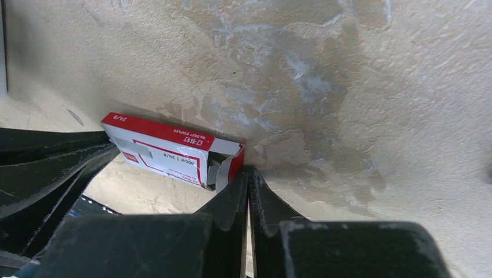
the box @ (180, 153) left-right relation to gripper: Left
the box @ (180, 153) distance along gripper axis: 0.007 m
